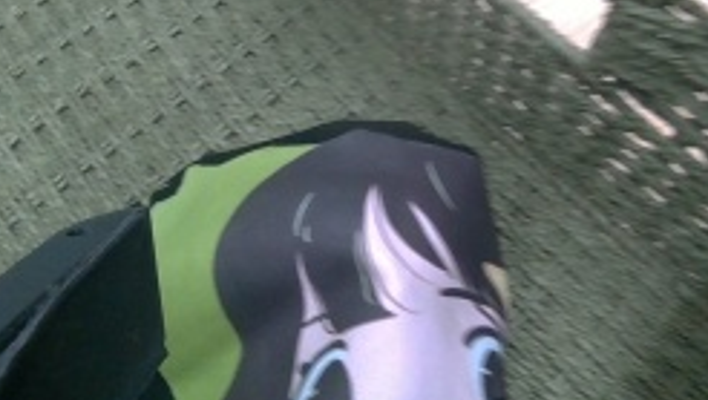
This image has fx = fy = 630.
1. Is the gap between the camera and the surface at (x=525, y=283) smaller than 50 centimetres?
Yes.
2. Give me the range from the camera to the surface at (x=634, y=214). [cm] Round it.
21 centimetres.
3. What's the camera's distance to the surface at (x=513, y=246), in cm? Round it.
22 centimetres.
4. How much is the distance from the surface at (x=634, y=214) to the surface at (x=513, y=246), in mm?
42 millimetres.
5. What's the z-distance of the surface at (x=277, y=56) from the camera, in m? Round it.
0.26 metres.
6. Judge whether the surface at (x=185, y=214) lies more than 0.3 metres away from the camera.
No.
